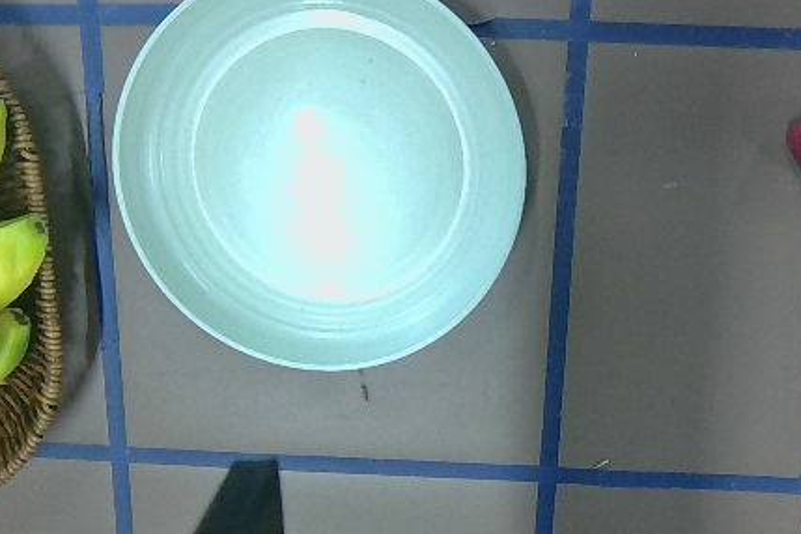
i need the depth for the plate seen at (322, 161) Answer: 43.2cm
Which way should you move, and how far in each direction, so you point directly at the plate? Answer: 9.6cm to the left / 3.1cm up
